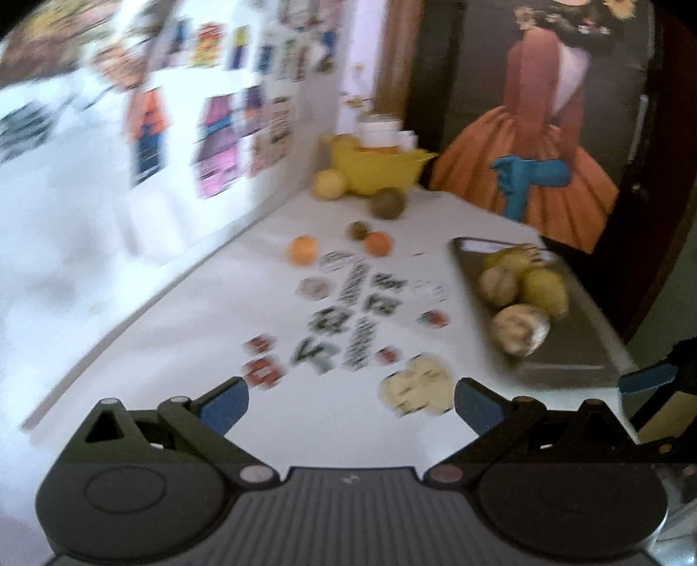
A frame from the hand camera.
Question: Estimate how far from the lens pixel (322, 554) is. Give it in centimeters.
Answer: 3.9 centimeters

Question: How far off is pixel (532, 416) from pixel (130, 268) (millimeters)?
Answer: 299 millimeters

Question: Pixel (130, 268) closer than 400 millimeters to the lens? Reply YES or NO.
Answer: YES

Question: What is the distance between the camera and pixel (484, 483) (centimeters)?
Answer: 5.1 centimeters

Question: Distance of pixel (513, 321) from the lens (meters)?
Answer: 0.277 meters

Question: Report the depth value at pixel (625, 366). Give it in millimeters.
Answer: 269 millimeters

